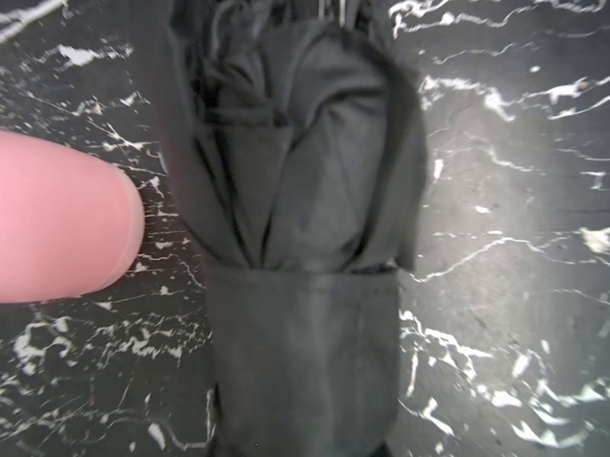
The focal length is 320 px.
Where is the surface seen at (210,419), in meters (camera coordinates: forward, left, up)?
(0.196, 0.057, -0.107)

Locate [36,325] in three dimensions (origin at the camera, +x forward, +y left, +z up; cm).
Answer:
(21.0, 17.7, -5.9)

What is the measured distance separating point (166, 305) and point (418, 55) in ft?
0.709

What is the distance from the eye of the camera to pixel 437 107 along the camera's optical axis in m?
0.194

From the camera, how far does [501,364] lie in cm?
18.2

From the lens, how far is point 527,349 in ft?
0.596

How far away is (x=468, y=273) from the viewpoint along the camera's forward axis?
0.187m

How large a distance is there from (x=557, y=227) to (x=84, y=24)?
0.333 metres

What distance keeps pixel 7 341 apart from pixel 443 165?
11.81 inches

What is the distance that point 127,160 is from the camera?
0.691 feet

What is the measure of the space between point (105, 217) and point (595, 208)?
0.888 feet

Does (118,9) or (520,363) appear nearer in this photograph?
(520,363)

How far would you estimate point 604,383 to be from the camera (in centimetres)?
17.7

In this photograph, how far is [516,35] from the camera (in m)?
0.192

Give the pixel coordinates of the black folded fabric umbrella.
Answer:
[298, 231]

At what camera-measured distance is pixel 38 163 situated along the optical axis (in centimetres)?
13.8

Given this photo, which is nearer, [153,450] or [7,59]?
[153,450]

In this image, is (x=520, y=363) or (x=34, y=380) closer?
(x=520, y=363)
